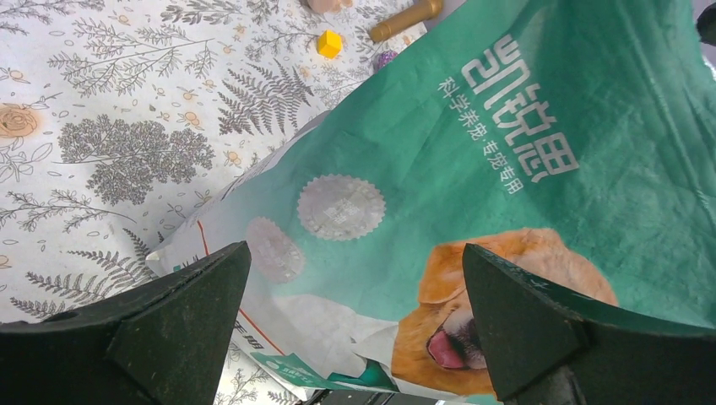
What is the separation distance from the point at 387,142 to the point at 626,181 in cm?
9.2

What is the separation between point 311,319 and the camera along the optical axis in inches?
8.50

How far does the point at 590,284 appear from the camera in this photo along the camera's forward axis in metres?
0.168

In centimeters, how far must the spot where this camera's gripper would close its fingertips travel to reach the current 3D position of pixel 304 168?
4.6

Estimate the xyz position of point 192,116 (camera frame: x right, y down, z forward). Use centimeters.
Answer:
(-18.2, -9.9, 39.4)

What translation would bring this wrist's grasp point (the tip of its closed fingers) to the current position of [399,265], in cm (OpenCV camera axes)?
(2.2, 1.1, 3.3)

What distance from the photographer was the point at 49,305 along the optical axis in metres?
0.281

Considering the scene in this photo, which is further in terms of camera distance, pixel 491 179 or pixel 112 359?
pixel 491 179

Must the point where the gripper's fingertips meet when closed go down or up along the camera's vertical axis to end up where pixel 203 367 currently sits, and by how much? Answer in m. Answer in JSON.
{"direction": "down", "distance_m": 0.029}

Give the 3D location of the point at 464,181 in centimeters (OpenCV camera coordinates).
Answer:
(4.6, -1.1, 16.0)

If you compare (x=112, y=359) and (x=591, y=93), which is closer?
(x=112, y=359)

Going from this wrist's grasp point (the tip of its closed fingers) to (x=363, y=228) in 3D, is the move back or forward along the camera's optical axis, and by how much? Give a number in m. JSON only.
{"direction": "forward", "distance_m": 0.027}

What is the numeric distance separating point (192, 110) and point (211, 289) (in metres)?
0.340

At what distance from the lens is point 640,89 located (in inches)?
4.49

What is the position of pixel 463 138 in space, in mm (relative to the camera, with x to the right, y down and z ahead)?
(43, -28, 149)

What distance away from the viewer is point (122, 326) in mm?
70

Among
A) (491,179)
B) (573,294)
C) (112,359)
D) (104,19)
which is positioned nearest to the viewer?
(112,359)

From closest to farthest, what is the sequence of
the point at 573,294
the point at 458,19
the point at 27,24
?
the point at 573,294
the point at 458,19
the point at 27,24

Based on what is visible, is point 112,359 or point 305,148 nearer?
point 112,359

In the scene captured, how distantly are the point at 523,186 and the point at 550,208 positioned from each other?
1.7cm

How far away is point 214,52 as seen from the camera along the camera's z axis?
0.432 metres

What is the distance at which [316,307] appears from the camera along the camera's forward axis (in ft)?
0.689

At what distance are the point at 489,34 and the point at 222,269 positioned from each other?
12.1 centimetres

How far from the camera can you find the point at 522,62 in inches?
5.11

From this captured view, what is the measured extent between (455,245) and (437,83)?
0.077 m

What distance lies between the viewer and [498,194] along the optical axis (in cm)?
16.2

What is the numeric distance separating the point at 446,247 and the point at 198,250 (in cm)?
17.6
